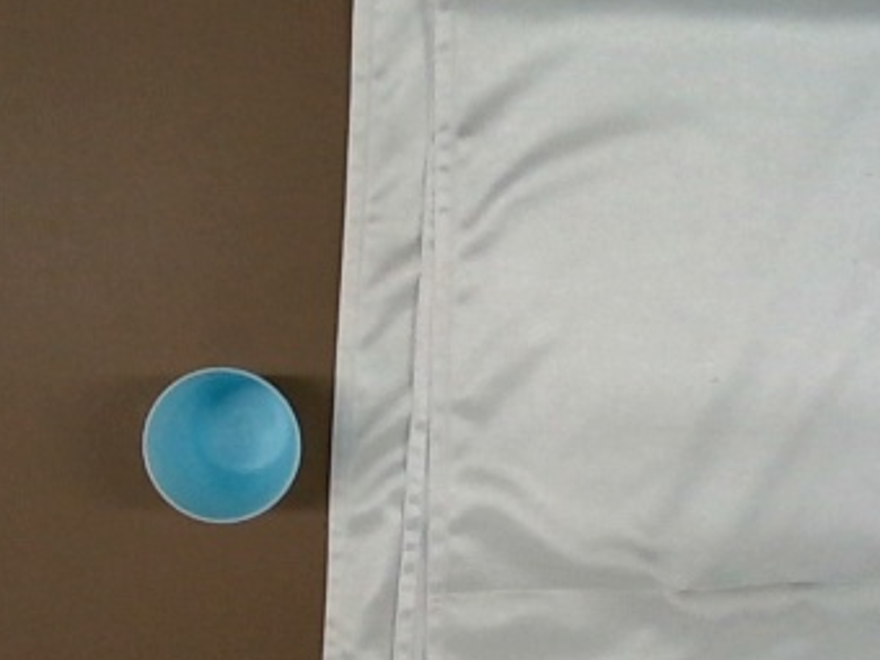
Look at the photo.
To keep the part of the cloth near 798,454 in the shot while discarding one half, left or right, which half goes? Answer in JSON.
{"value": "left"}
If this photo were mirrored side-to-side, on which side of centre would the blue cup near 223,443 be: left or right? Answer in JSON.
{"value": "right"}
